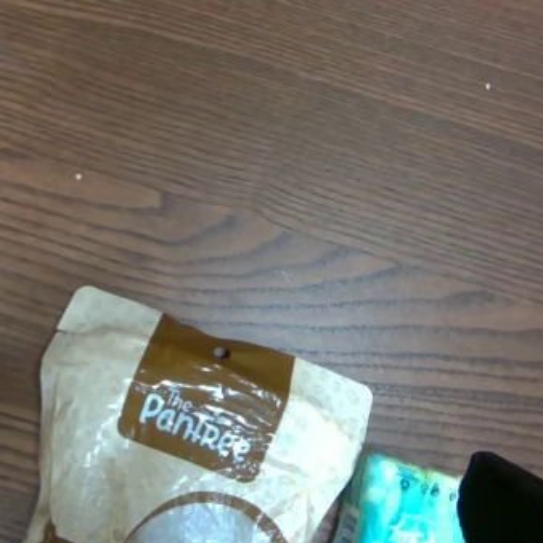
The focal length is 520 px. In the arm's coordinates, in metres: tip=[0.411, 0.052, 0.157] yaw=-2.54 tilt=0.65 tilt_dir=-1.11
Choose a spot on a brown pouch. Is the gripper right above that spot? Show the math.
Brown pouch: pixel (180, 458)
Where the gripper would land: (172, 424)
Error right in the picture ~ 0.004 m
Error up in the picture ~ -0.015 m
Picture right, in the arm's axes = (cos(yaw), sin(yaw)) = (cos(-2.54), sin(-2.54)) = (-0.824, -0.566)
Picture up, in the arm's axes = (-sin(yaw), cos(yaw)) = (0.566, -0.824)
Move = error right * picture right + error up * picture up = 0.004 * (-0.824, -0.566) + (-0.015) * (0.566, -0.824) = (-0.012, 0.010) m
Target = tip + move = (0.411, 0.052) + (-0.012, 0.010) = (0.399, 0.062) m
Length of the move = sqrt((-0.012)**2 + 0.010**2) = 0.016 m
Lined up (within 0.02 m)? 0.016 < 0.02, so yes
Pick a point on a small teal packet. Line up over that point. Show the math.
Small teal packet: pixel (397, 518)
Where the gripper would land: (172, 424)
Error right in the picture ~ 0.101 m
Error up in the picture ~ -0.040 m
Picture right, in the arm's axes = (cos(yaw), sin(yaw)) = (cos(-2.54), sin(-2.54)) = (-0.824, -0.566)
Picture up, in the arm's axes = (-sin(yaw), cos(yaw)) = (0.566, -0.824)
Move = error right * picture right + error up * picture up = 0.101 * (-0.824, -0.566) + (-0.040) * (0.566, -0.824) = (-0.106, -0.024) m
Target = tip + move = (0.411, 0.052) + (-0.106, -0.024) = (0.305, 0.028) m
Length of the move = sqrt((-0.106)**2 + (-0.024)**2) = 0.109 m
Lined up before moving (within 0.02 m)? 0.109 >= 0.02, so no
